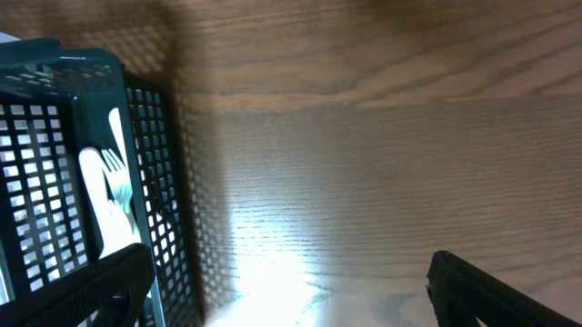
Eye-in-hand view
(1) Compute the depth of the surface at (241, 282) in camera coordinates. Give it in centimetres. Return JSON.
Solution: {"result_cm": 30.3}
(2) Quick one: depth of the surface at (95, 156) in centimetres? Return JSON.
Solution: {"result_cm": 28.7}
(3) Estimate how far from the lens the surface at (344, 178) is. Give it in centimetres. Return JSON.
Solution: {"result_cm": 27.5}
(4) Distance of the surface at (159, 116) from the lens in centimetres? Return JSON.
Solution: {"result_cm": 25.8}
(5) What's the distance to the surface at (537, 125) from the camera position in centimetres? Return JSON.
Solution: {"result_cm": 24.8}
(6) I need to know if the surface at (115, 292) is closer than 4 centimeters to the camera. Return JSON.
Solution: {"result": false}
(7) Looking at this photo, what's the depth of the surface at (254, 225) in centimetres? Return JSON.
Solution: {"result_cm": 29.2}
